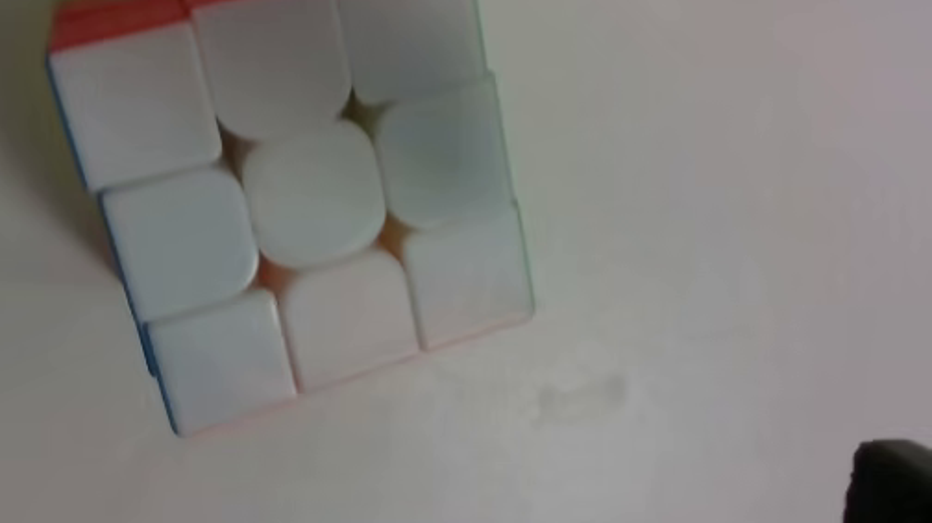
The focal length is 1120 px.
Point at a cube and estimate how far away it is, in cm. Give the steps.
Pixel: (182, 237)
Endpoints: (117, 259), (248, 222)
Size in the image = sqrt((248 - 117)^2 + (259 - 222)^2) = 136 px
True size ≈ 1.8 cm
Distance = focal length * true size / size in the image = 1120 * 1.8 / 136 = 14.8 cm
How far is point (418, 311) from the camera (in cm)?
16.1
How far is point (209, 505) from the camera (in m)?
0.226
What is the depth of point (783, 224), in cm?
24.1
